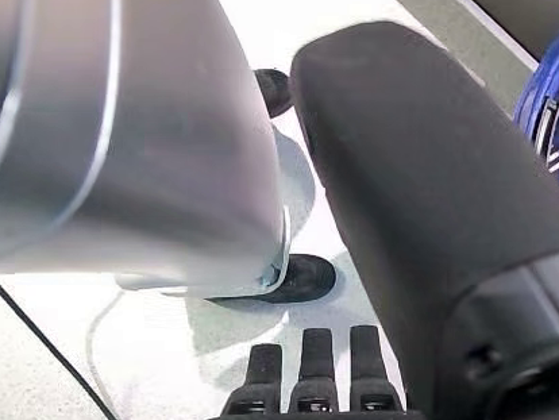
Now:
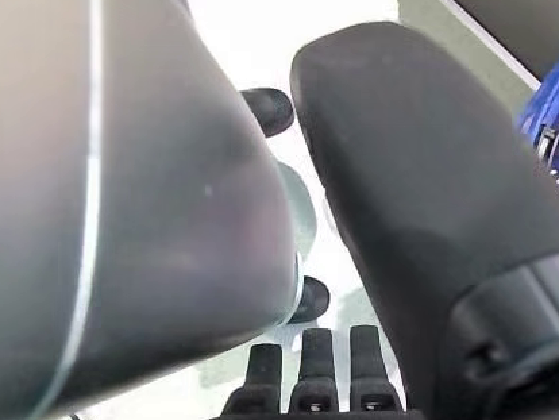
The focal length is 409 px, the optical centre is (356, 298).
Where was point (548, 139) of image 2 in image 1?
[551, 111]
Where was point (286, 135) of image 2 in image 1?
[287, 116]
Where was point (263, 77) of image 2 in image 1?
[262, 58]
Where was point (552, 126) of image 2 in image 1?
[554, 98]
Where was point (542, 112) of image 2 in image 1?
[544, 85]
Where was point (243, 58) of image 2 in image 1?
[242, 39]
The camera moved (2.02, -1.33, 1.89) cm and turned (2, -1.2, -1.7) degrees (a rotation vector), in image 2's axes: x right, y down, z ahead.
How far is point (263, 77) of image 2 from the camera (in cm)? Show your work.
Match in image 1: (262, 58)
Lens distortion: small
Without the rotation = (262, 58) rotated by (-2, 1.2, 1.7) degrees = (279, 75)
Disparity in x = 279 − 263 = 16 px
Pixels from centre = 279 − 356 = -77 px
Depth = (focal length × move right − pixels from centre × move ahead) ÷ disparity = (409 × 2.02 − (-77) × 1.89) ÷ 16 = (826.18 − (-145.53)) ÷ 16 = 971.71 ÷ 16 = 60.7 cm
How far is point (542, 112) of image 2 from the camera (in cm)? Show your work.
Match in image 1: (544, 85)
Lens distortion: small
Without the rotation = (544, 85) rotated by (-2, 1.2, 1.7) degrees = (557, 107)
Disparity in x = 557 − 542 = 15 px
Pixels from centre = 557 − 356 = 201 px
Depth = (focal length × move right − pixels from centre × move ahead) ÷ disparity = (409 × 2.02 − 201 × 1.89) ÷ 15 = (826.18 − 379.89) ÷ 15 = 446.29 ÷ 15 = 29.8 cm
